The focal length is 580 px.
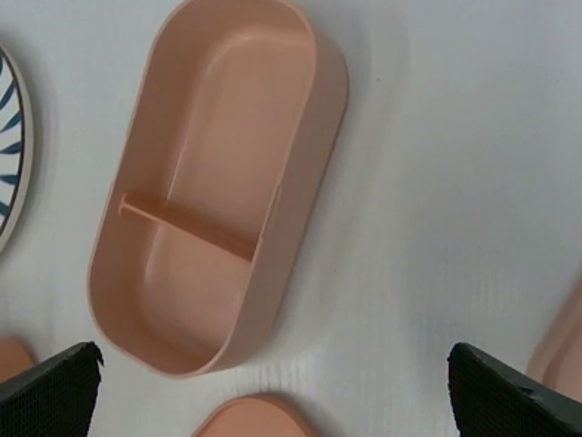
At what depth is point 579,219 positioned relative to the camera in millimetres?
236

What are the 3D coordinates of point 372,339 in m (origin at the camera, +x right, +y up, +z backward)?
(0.039, -0.058, -0.272)

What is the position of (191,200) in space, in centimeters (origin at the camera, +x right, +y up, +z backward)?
(-5.6, 1.0, -33.1)

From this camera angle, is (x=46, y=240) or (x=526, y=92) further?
(x=46, y=240)

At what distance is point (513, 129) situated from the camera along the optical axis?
254 mm

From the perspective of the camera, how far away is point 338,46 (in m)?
0.286

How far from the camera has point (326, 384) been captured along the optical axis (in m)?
0.280

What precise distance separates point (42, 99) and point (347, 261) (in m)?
0.263

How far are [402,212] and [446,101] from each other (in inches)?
2.12

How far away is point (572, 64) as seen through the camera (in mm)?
246

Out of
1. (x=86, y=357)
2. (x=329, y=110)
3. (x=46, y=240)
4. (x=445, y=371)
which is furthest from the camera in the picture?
(x=46, y=240)

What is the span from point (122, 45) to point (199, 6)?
0.100m

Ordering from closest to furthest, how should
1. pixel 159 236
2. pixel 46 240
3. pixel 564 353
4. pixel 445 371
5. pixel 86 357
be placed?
pixel 86 357 → pixel 564 353 → pixel 445 371 → pixel 159 236 → pixel 46 240

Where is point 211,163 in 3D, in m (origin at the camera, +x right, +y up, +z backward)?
(-0.045, 0.030, -0.328)

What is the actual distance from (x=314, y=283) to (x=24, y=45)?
0.972 ft

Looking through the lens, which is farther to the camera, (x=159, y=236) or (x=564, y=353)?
(x=159, y=236)

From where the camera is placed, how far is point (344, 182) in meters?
0.290

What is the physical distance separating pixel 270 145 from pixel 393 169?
69mm

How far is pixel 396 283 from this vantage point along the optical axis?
0.885ft

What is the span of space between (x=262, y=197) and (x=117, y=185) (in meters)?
0.078

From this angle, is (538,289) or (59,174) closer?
(538,289)

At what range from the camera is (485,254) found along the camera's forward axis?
0.252m

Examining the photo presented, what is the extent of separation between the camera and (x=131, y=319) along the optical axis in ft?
1.059
